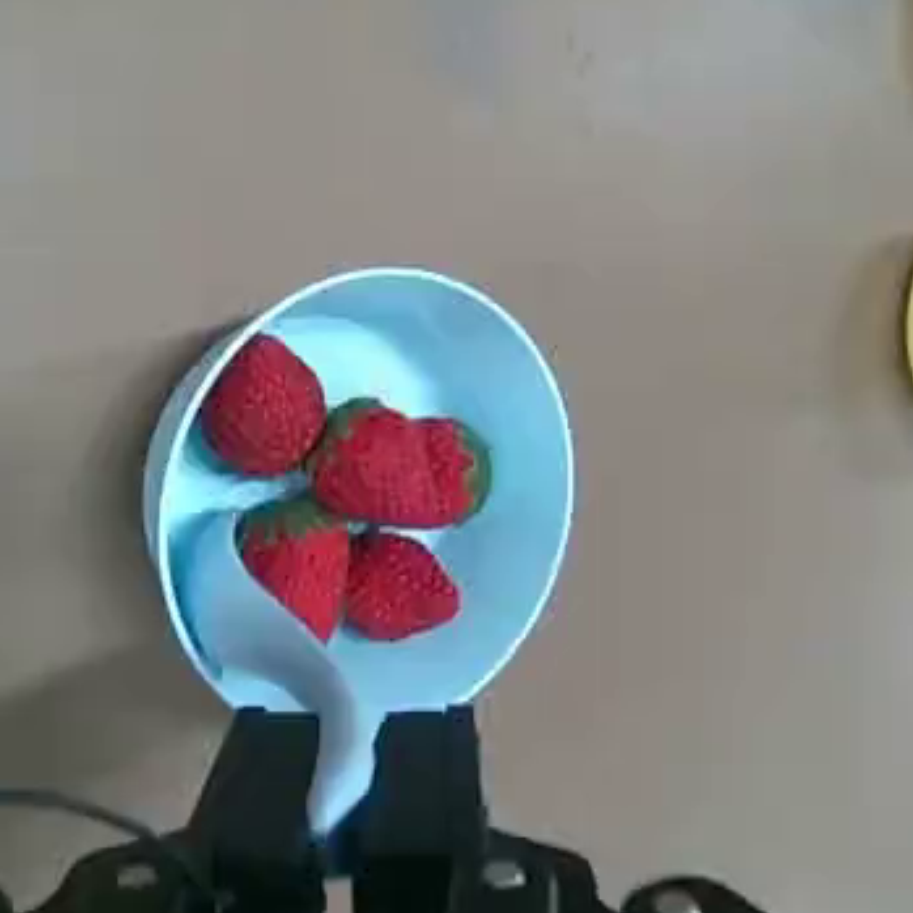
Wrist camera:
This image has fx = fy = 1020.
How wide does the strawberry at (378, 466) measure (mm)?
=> Around 28 millimetres.
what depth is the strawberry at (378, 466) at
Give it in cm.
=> Around 25.6 centimetres.
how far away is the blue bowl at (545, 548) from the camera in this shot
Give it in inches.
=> Around 11.3 inches.
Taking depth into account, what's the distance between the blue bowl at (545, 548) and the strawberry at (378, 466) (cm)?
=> Around 6.0 centimetres.
